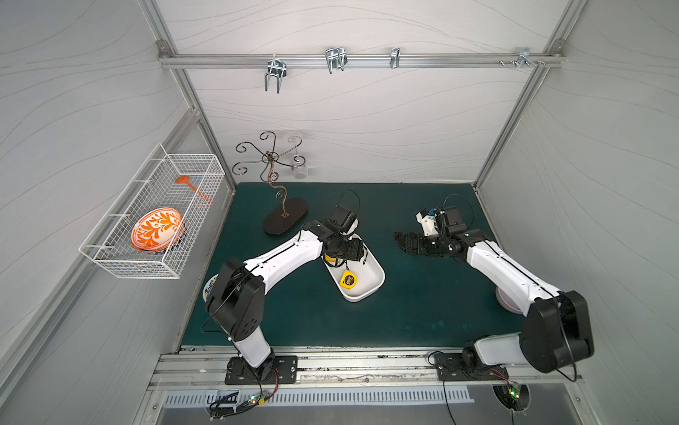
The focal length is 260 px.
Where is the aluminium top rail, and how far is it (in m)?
(167, 60), 0.780 m
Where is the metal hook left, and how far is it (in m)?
(277, 68), 0.796 m
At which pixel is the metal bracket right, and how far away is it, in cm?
(523, 59), 78.5 cm
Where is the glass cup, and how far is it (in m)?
(299, 170), 1.027 m
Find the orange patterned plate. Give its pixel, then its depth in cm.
(158, 229), 65.1 cm
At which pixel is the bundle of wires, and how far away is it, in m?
(260, 397), 0.687 m
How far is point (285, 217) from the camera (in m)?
1.090
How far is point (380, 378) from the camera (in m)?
0.740
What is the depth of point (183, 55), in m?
0.818
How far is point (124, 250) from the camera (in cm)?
61.8
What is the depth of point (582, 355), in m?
0.444
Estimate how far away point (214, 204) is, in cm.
74.9
